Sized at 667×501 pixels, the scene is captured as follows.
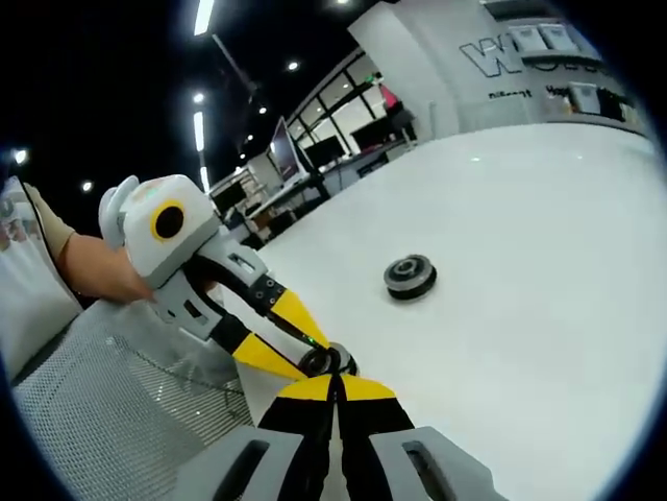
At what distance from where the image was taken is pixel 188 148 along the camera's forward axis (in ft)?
8.612

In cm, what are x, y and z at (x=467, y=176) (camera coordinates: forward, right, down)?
(32.2, 23.5, -15.9)

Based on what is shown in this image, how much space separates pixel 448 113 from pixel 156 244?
2387 mm

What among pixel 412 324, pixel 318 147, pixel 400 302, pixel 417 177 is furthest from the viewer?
pixel 318 147

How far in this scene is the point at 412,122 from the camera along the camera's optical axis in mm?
1918

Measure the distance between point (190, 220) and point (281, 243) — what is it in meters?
0.417

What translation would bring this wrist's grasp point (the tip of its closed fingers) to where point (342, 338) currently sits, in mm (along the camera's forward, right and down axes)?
(46, 1, -2)

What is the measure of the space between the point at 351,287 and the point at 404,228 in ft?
0.379

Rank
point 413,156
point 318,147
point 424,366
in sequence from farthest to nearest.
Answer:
point 318,147 → point 413,156 → point 424,366

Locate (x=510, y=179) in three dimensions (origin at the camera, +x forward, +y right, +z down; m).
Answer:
(0.239, 0.265, -0.132)

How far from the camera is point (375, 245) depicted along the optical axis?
10.98 inches

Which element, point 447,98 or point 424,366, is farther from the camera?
point 447,98

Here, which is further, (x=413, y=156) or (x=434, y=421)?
(x=413, y=156)

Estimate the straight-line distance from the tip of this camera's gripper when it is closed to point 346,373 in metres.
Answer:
0.006

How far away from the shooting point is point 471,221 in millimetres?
210

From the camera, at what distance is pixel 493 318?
0.112 metres

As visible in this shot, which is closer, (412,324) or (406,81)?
(412,324)

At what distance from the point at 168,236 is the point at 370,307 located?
0.169 metres

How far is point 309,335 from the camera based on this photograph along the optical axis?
0.453 ft

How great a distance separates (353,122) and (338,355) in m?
3.918

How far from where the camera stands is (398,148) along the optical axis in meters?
2.094

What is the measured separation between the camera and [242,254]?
157 millimetres

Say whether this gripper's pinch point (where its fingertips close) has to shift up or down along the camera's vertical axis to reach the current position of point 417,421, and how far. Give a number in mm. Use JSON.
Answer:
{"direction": "down", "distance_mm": 20}

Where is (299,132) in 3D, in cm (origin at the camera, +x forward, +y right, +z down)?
(403.6, -77.7, -283.8)

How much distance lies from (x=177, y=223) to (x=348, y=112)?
154.28 inches

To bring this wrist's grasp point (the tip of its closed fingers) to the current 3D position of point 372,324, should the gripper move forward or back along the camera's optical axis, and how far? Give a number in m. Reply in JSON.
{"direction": "forward", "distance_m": 0.044}

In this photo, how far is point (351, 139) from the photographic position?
11.278 ft
